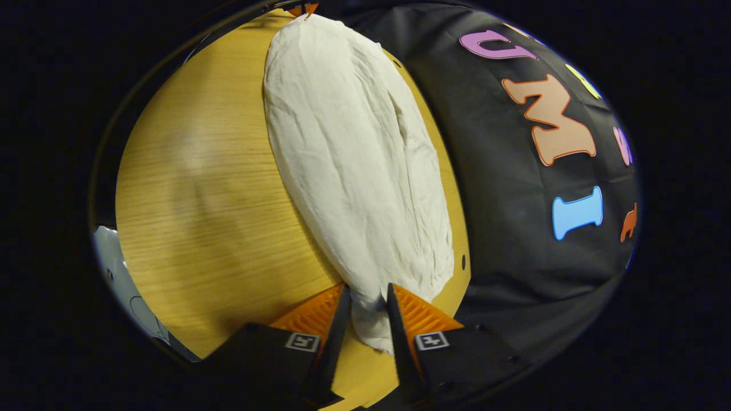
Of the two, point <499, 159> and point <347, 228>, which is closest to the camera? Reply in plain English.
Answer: Closer: point <347, 228>
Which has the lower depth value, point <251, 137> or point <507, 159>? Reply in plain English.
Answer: Pretty sure it's point <251, 137>.
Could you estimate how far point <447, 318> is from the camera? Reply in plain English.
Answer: Its depth is about 0.09 m.
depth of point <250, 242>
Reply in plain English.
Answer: I'd estimate 0.09 m.
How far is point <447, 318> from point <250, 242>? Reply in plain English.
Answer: Just about 0.13 m.
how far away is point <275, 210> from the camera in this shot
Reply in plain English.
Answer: Somewhere near 0.11 m.
